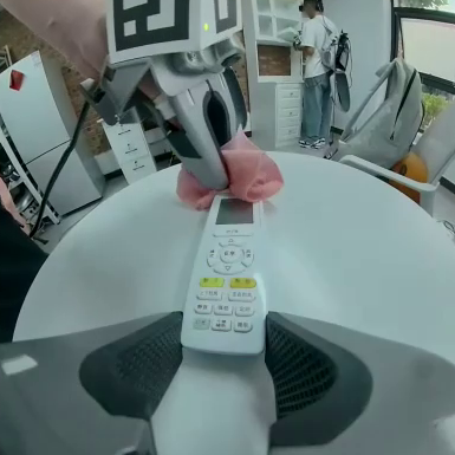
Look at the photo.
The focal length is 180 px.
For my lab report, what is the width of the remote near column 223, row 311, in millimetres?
48mm

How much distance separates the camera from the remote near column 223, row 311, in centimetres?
10.7cm

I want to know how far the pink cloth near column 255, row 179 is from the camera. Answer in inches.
6.5in

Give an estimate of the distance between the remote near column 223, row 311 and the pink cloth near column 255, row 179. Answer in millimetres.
118mm

